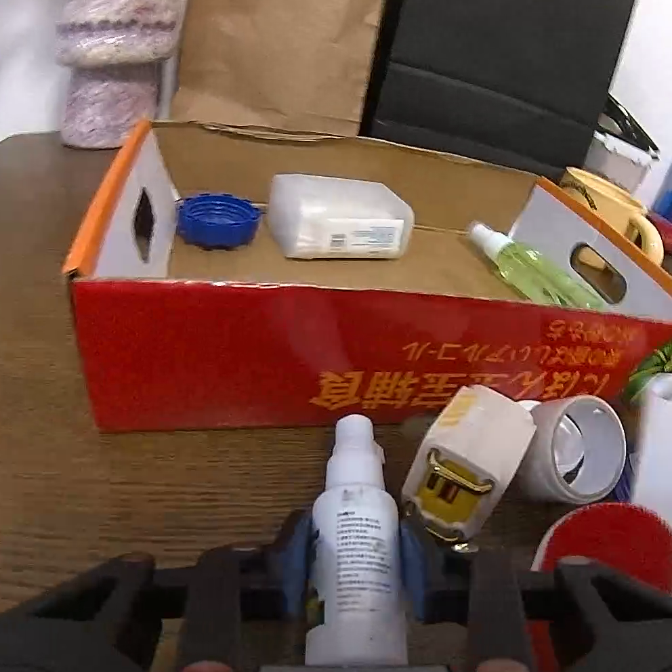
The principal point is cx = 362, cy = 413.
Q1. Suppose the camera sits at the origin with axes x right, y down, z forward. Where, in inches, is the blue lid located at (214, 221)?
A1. (-3.5, -4.5, 11.6)

